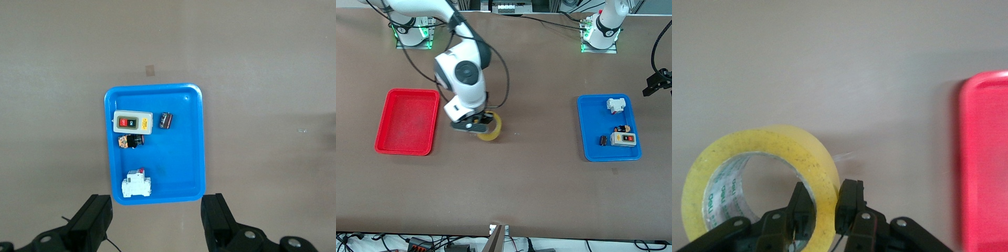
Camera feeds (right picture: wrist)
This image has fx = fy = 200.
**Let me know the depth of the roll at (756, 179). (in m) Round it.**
0.32 meters

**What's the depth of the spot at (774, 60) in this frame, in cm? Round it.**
31 centimeters

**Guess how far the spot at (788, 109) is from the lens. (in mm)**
319 millimeters

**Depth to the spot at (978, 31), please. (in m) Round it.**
0.33 meters

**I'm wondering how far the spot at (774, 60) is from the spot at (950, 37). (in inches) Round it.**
11 inches

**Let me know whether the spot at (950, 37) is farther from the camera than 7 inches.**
yes

